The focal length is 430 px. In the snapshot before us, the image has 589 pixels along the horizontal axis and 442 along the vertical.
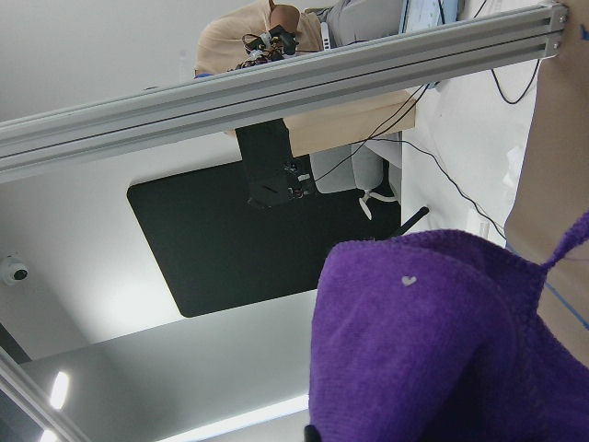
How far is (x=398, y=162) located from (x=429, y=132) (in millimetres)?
346

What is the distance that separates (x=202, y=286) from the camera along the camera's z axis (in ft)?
10.302

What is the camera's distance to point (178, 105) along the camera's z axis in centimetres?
49.4

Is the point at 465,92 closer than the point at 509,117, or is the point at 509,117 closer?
the point at 509,117

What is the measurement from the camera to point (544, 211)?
26.90 inches

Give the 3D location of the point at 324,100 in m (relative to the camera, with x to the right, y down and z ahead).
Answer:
(0.036, -0.148, 0.531)

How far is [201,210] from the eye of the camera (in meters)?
2.763

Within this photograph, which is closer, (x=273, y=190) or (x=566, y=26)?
(x=566, y=26)

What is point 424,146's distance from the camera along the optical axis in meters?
1.307

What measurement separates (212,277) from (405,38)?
2.762 meters

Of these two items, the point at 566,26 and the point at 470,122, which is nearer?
the point at 566,26

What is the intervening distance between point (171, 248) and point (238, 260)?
0.469m

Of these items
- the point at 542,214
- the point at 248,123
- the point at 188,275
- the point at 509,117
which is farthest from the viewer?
the point at 188,275

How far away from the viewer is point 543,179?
665 mm

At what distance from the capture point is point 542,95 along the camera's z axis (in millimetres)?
617

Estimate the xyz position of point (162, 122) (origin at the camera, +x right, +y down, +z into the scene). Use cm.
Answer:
(-15.6, -11.4, 49.8)

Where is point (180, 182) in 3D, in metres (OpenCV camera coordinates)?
(-0.711, -0.229, 2.637)

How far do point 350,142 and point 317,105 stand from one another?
801 mm

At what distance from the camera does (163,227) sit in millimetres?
2803

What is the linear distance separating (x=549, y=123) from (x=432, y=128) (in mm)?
620

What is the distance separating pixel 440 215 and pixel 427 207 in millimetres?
82

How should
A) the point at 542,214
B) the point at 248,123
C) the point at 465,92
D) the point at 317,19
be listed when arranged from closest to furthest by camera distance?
the point at 248,123 → the point at 542,214 → the point at 465,92 → the point at 317,19

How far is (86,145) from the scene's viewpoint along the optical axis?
19.35 inches
